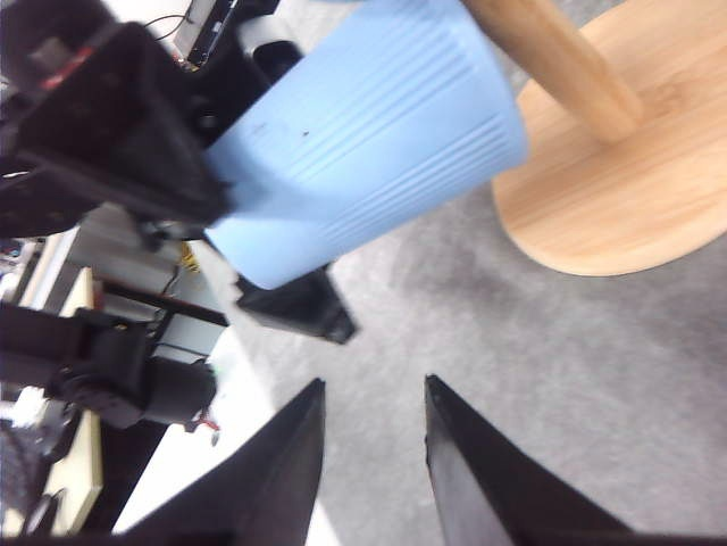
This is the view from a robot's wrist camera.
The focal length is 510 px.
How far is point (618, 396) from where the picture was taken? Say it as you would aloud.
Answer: Twenty-two centimetres.
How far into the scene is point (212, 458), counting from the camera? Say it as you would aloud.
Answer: Forty-seven centimetres.
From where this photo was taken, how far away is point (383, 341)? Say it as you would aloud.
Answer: Thirty-five centimetres.
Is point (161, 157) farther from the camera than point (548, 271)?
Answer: Nope.
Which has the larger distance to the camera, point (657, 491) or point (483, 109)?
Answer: Point (657, 491).
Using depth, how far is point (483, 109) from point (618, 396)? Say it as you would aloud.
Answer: Fourteen centimetres.
